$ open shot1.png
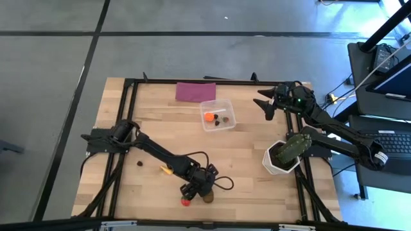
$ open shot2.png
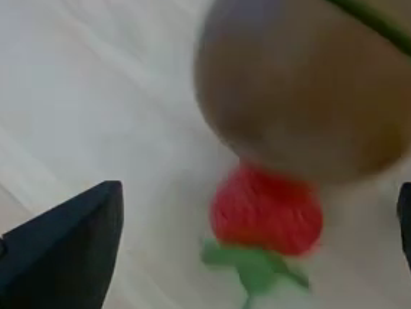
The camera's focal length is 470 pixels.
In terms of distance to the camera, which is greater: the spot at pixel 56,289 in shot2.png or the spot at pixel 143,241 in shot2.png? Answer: The spot at pixel 143,241 in shot2.png.
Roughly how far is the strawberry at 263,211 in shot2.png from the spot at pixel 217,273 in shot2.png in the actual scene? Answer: 24 millimeters.
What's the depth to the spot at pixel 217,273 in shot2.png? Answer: 123 millimeters.
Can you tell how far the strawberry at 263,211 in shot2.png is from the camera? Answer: 109 millimeters.
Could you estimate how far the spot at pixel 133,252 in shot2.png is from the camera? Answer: 129 millimeters.
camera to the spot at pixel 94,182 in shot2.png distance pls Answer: 132 millimeters.
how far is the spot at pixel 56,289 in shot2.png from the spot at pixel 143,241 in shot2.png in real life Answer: 55 millimeters.
